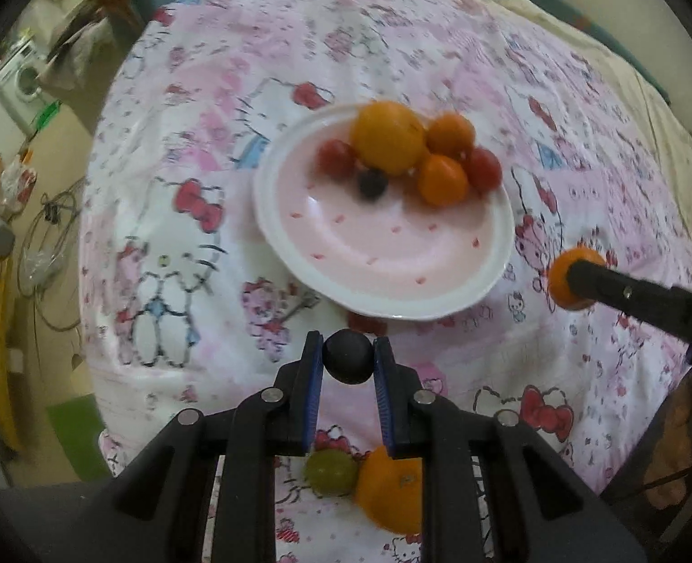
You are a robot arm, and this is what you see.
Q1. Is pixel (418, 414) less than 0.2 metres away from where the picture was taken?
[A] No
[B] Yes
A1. B

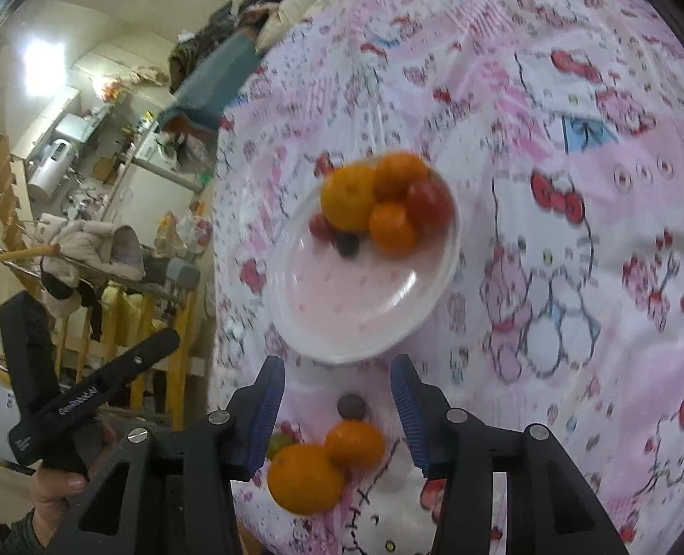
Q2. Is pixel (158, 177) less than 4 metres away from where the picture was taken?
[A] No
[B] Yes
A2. B

